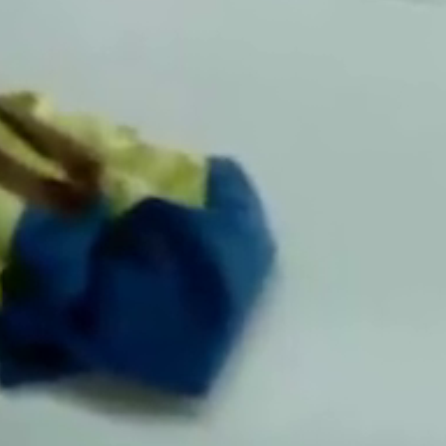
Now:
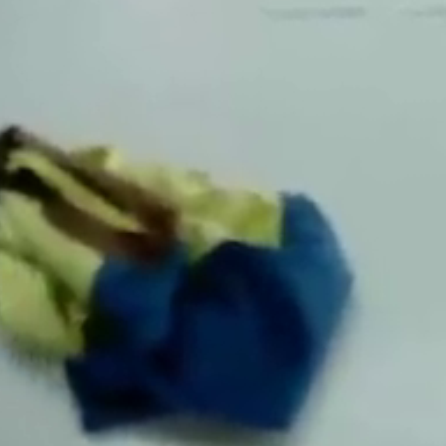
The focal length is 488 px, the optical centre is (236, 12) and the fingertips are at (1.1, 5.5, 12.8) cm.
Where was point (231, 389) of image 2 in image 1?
[148, 350]
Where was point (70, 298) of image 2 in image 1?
out of view
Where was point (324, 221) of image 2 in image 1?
[250, 188]
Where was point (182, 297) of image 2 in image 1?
[101, 251]
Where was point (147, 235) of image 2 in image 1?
[71, 185]
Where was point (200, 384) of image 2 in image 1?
[118, 343]
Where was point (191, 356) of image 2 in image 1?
[109, 314]
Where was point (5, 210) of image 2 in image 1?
out of view
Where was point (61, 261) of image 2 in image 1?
out of view
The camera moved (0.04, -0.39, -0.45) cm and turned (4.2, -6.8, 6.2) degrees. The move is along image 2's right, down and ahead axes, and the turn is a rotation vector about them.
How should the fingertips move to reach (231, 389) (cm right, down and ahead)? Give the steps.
In image 1: (148, 350)
Lens distortion: too large to triangulate
Depth ≈ 15.1 cm
Right of the camera ≈ -0.2 cm
Down from the camera ≈ 14.9 cm
Offset = (right, down, depth) - fingertips = (-0.2, 14.9, 15.1) - (1.1, 5.5, 12.8) = (-1.3, 9.4, 2.3) cm
Between the fingers? no
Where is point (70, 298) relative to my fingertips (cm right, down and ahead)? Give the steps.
In image 1: out of view, so can't triangulate
Depth ≈ 19.7 cm
Right of the camera ≈ -8.0 cm
Down from the camera ≈ 13.9 cm
Offset = (right, down, depth) - fingertips = (-8.0, 13.9, 19.7) - (1.1, 5.5, 12.8) = (-9.1, 8.4, 6.9) cm
Between the fingers? no
